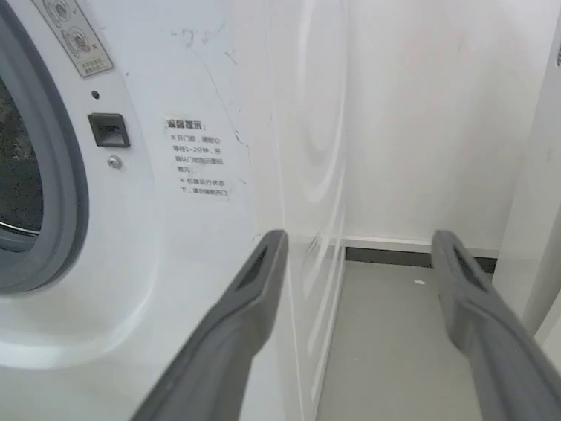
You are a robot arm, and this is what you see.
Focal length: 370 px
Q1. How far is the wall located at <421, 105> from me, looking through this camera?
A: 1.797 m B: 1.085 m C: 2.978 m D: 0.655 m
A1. D

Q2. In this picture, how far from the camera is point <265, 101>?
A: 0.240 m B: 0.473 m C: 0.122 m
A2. A

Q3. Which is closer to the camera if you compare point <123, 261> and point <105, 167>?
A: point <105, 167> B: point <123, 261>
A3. A

